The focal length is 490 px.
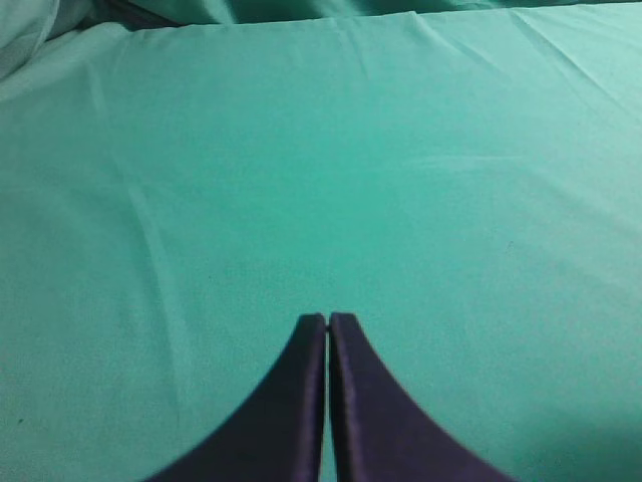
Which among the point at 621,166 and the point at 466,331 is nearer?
the point at 466,331

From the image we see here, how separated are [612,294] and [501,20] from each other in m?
0.403

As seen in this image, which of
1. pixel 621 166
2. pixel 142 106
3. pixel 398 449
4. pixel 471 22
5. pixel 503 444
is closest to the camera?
pixel 398 449

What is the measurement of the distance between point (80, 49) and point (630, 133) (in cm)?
54.1

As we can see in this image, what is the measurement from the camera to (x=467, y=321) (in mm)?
283

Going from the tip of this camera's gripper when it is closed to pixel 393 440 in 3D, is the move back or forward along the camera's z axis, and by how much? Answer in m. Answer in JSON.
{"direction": "back", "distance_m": 0.052}

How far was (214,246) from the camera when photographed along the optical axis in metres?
0.333

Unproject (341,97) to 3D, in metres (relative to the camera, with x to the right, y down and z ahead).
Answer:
(0.019, -0.119, 0.465)

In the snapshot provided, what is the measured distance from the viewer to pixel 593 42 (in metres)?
0.541

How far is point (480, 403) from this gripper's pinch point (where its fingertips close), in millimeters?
159

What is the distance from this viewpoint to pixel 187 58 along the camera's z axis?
20.78 inches

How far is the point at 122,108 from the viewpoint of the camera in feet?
1.501

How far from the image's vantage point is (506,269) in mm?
311

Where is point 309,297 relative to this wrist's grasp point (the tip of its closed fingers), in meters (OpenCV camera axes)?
(-0.009, 0.013, 0.178)

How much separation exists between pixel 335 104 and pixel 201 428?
0.308 m

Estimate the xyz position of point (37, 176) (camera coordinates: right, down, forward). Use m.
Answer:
(-0.221, -0.038, 0.388)

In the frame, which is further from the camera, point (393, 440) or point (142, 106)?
point (142, 106)

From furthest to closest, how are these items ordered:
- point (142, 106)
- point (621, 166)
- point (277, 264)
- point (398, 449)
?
point (142, 106)
point (621, 166)
point (277, 264)
point (398, 449)

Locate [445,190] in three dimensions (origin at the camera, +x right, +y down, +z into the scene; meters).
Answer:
(0.093, -0.026, 0.368)

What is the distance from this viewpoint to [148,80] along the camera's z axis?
0.494m

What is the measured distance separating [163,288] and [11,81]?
31.9 cm

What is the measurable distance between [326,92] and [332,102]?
0.018m

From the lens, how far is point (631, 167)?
385 mm

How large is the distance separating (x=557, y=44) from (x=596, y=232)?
29.5cm

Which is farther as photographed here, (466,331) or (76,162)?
(76,162)

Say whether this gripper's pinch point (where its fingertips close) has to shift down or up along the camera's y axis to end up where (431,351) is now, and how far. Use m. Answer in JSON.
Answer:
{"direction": "down", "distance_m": 0.037}

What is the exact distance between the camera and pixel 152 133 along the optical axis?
430mm
